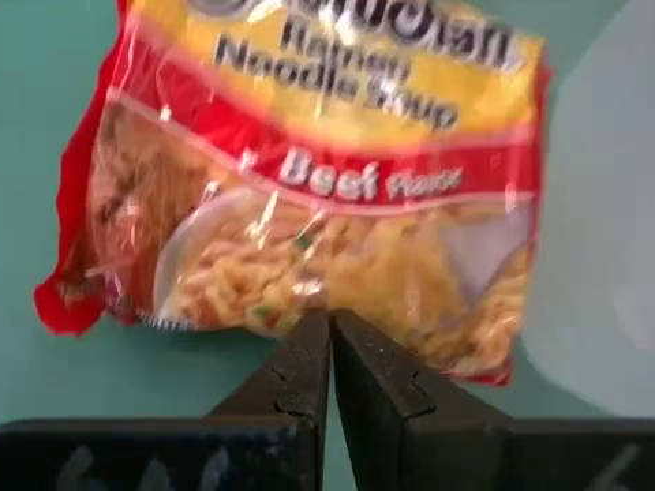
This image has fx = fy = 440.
Comparing how far the spot at (576, 203) and the Beef packet at (300, 191) are from the camera, the farther is the spot at (576, 203).
Seen from the camera, the spot at (48, 338) lies at a depth of 107 millimetres.
The spot at (450, 26) and the spot at (257, 147) sit about 59 millimetres from each other.
From the lens, the spot at (257, 147) is about 104 millimetres away.
